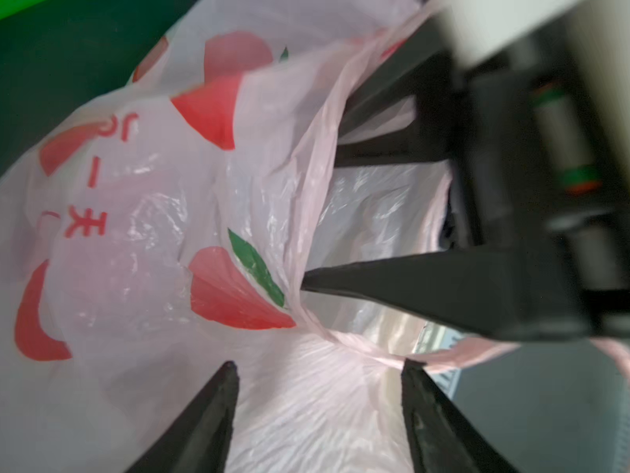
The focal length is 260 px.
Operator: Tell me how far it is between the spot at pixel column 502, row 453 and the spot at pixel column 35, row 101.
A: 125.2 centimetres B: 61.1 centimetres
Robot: B
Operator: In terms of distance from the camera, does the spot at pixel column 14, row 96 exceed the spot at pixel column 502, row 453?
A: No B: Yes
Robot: A
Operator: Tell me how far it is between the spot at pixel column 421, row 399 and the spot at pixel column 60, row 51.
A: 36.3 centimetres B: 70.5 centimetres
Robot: A
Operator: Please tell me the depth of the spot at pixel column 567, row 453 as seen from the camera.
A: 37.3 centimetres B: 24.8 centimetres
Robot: A
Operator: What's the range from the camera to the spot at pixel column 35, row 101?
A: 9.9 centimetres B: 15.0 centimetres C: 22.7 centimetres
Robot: C
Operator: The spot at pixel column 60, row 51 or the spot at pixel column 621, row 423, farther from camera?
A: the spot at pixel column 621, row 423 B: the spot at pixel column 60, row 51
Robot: A
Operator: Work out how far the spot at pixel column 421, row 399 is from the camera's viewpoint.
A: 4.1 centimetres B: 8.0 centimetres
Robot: B
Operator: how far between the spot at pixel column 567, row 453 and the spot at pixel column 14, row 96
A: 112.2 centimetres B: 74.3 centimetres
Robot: B
